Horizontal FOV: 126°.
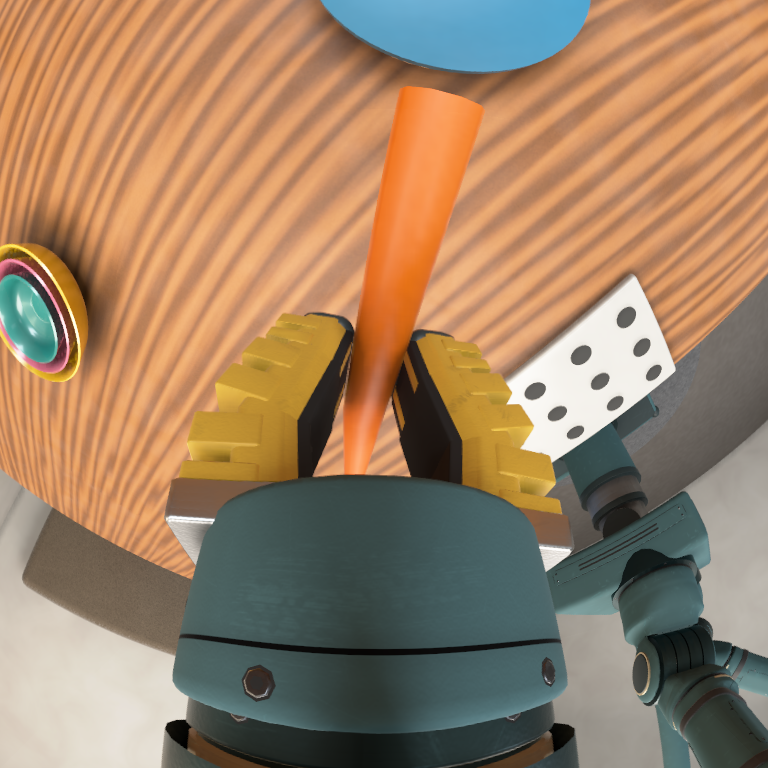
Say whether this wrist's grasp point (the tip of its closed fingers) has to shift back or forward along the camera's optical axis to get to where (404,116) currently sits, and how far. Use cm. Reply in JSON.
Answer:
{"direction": "back", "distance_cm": 5.3}

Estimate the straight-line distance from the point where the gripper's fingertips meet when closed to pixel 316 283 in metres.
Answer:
0.16

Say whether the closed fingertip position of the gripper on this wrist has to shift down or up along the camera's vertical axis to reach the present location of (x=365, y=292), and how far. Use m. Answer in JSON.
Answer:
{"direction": "up", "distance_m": 0.024}

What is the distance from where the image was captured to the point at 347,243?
9.02 inches

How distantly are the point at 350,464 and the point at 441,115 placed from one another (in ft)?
0.42

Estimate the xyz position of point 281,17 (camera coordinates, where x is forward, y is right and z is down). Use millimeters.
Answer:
(123, -63, -226)

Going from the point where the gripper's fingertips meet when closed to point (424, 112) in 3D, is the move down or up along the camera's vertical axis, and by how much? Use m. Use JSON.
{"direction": "up", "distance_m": 0.059}

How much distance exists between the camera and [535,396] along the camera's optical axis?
1.004 feet

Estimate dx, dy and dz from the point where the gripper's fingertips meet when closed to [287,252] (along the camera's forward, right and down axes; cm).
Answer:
(11.3, -6.5, -9.2)

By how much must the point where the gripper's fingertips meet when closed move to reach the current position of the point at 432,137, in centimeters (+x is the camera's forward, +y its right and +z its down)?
(-5.3, 1.5, -5.4)

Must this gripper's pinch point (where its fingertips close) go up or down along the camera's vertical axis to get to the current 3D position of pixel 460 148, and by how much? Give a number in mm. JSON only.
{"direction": "up", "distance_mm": 54}

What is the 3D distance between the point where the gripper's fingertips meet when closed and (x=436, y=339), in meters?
0.03

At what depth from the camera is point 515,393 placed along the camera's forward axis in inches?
12.00

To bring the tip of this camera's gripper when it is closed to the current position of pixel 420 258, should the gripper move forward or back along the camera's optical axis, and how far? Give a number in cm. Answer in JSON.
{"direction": "back", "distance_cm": 3.1}

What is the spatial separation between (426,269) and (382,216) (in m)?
0.02

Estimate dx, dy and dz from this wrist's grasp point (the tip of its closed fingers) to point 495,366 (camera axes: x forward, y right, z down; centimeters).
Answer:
(17.9, 10.2, -1.3)

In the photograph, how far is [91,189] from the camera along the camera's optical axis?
179 millimetres

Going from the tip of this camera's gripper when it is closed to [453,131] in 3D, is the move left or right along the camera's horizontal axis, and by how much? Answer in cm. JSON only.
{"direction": "right", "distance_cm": 1.9}

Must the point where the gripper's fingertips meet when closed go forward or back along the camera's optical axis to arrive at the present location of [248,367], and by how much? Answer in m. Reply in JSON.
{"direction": "back", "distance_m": 0.035}

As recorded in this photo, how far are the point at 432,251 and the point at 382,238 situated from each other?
1.4cm
